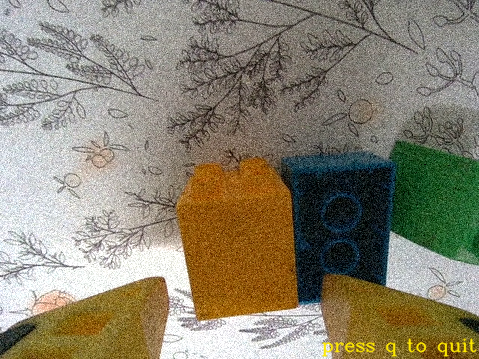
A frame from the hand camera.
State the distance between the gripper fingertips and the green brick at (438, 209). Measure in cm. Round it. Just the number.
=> 7
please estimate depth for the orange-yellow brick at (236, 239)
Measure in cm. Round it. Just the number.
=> 8
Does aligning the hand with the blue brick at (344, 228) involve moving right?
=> yes
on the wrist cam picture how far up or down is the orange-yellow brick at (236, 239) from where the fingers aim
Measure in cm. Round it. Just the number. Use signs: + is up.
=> 2
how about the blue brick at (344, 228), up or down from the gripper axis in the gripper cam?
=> up
